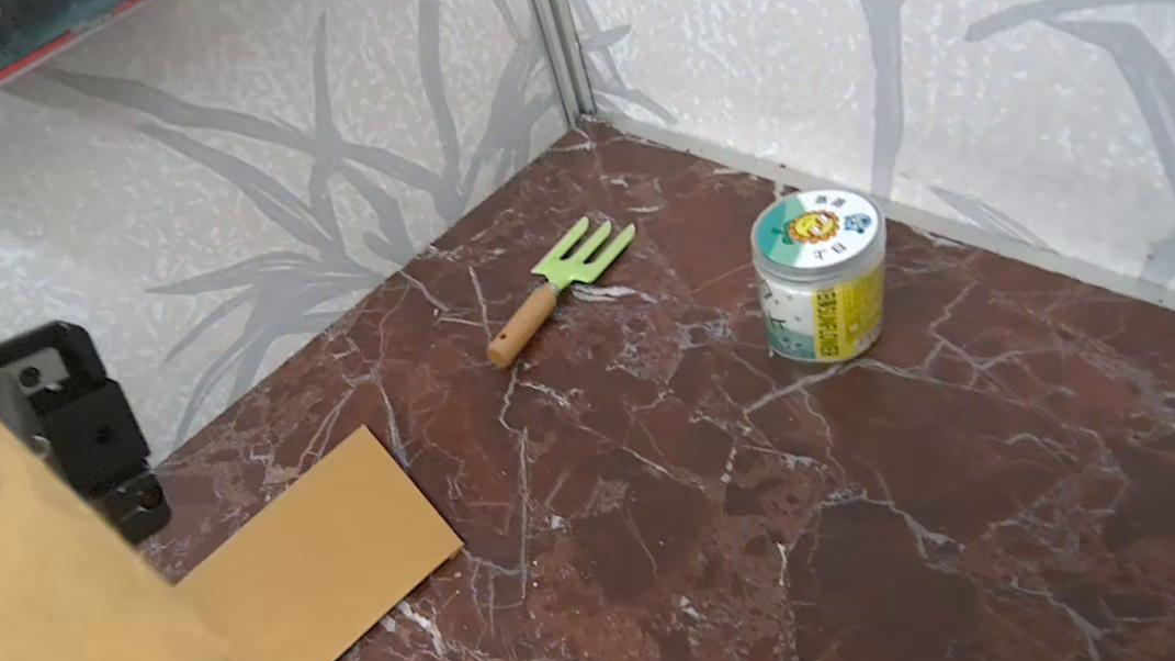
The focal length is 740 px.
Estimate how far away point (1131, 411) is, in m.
0.442
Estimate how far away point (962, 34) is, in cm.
51.5
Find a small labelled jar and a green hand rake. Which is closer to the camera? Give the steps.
Small labelled jar: at (818, 241), depth ≈ 49.2 cm
Green hand rake: at (562, 268), depth ≈ 69.1 cm
Depths: 49.2 < 69.1
Answer: small labelled jar
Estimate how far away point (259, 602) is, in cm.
57.3
